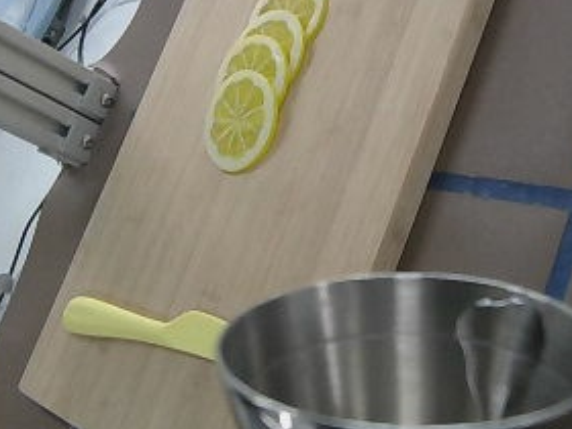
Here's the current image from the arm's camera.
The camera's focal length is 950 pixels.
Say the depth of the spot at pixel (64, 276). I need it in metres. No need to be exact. 0.63 m.
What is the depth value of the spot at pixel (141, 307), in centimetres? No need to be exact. 55 cm.
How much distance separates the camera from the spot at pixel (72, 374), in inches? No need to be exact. 22 in.
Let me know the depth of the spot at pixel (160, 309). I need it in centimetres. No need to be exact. 54 cm.
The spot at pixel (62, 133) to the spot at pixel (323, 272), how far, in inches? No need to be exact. 10 in.
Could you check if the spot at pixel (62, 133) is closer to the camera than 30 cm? No.
